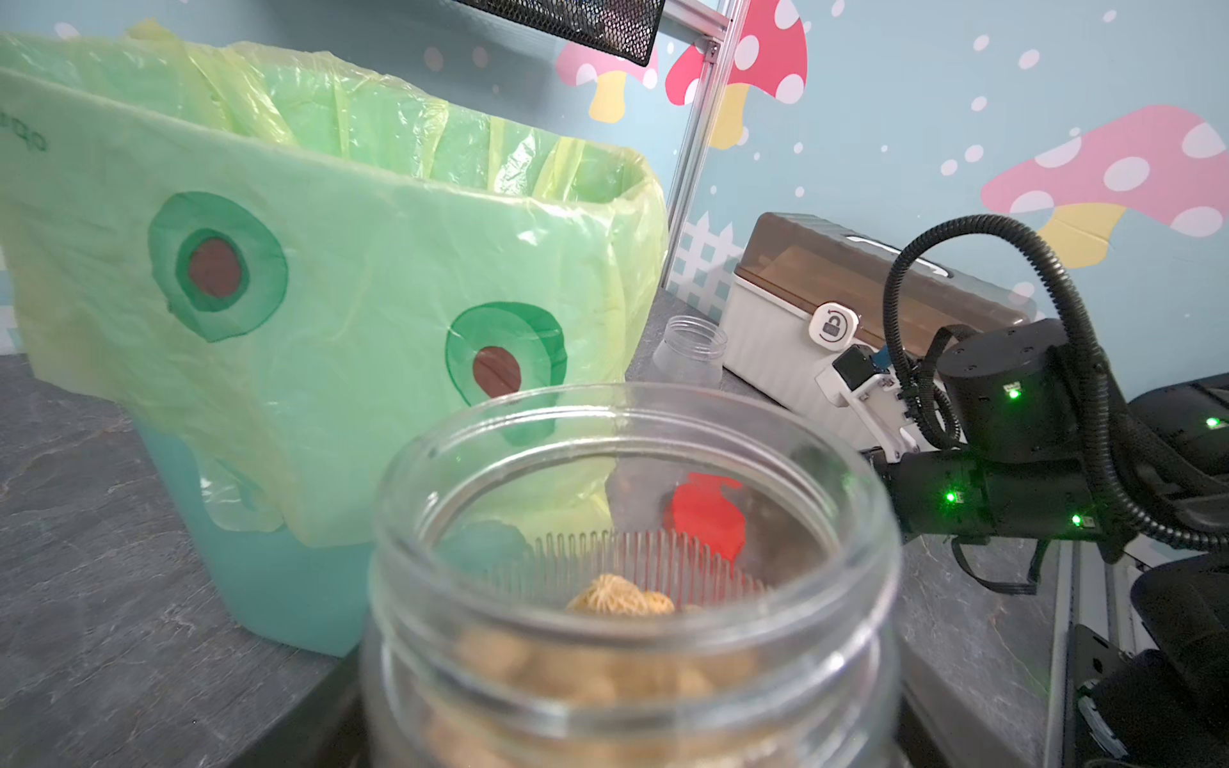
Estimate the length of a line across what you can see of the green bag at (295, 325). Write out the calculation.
Actual size: about 24.3 cm
Endpoints: (255, 530), (348, 64)
Apparent size = sqrt((348 - 255)^2 + (530 - 64)^2) = 475 px
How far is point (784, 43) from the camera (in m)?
0.692
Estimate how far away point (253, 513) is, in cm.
16.5
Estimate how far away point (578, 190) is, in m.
0.279
